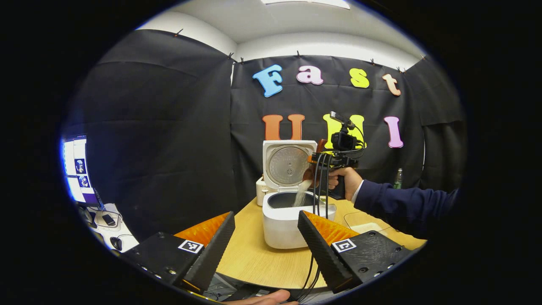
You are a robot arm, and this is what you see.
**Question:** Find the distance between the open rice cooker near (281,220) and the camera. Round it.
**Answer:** approx. 30 centimetres

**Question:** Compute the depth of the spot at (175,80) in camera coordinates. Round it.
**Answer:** approx. 56 centimetres

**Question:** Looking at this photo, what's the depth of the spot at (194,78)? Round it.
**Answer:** approx. 68 centimetres

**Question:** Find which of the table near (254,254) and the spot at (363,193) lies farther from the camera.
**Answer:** the table near (254,254)

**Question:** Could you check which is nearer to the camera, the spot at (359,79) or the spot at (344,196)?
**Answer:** the spot at (344,196)

